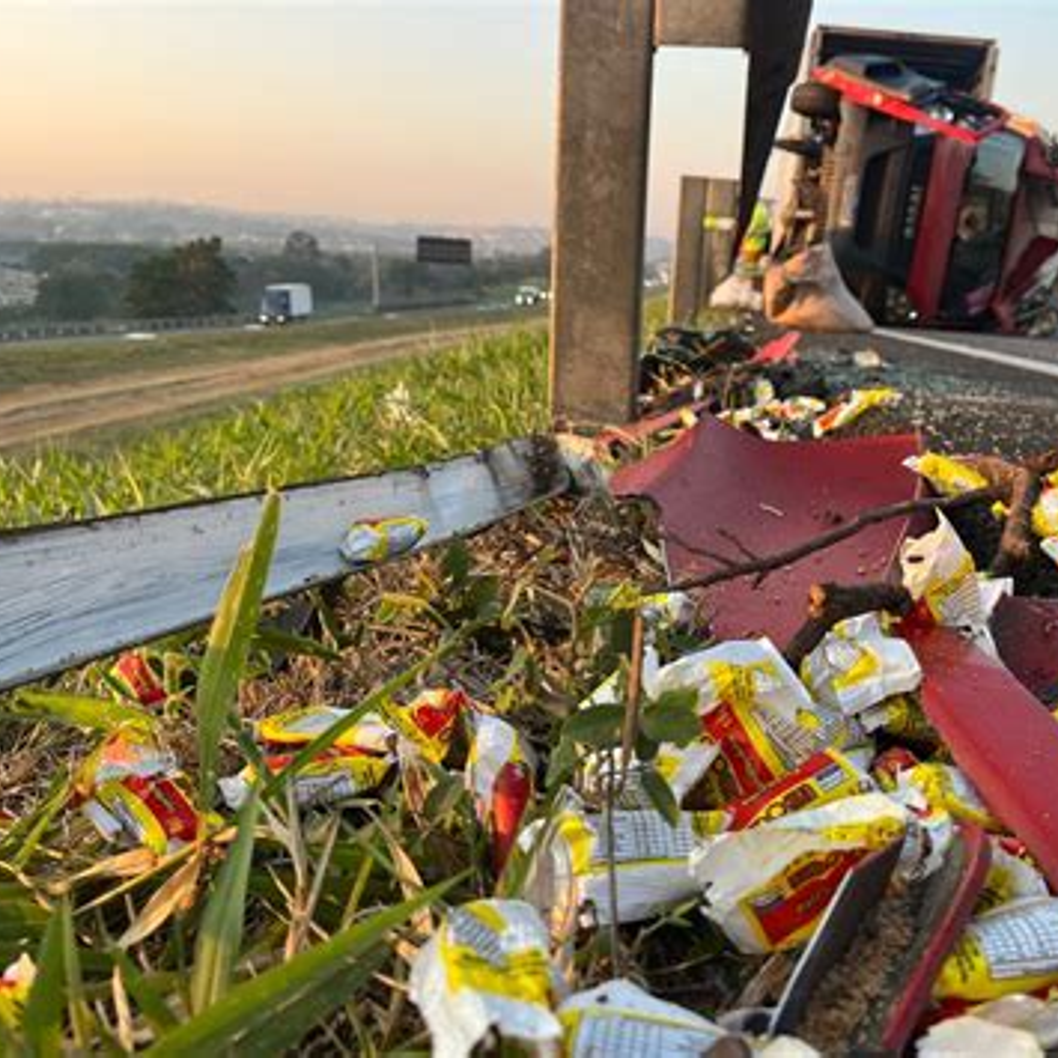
Prompt: Less than 80 inches between the lens and the white candy wrapper located at (752, 713)? (Y/N)
Response: Y

Prompt: depth from camera for the scattered candy wrapper located at (791, 868)
Response: 32.5 inches

Prompt: Compare the spot at pixel (1008, 764) with the red plastic debris located at (773, 517): which one is closer to the camera?
Response: The spot at pixel (1008, 764)

